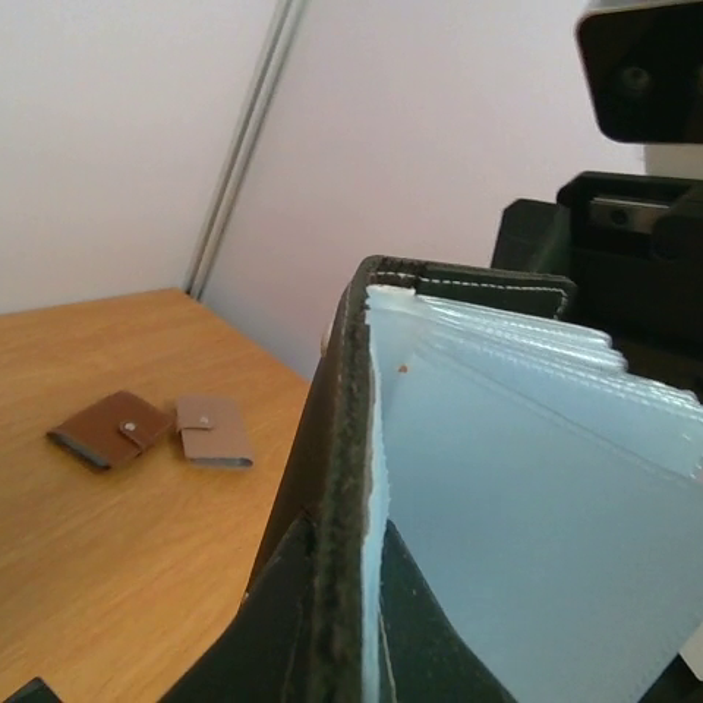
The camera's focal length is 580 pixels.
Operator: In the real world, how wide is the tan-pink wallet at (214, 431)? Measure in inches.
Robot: Close to 3.0 in.
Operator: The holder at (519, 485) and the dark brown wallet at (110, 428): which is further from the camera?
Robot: The dark brown wallet is further away.
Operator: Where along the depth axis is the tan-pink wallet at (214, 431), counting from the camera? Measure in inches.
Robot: 25.2 in from the camera.
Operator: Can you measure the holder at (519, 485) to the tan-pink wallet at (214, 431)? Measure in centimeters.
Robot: Around 56.6 cm, point to point.
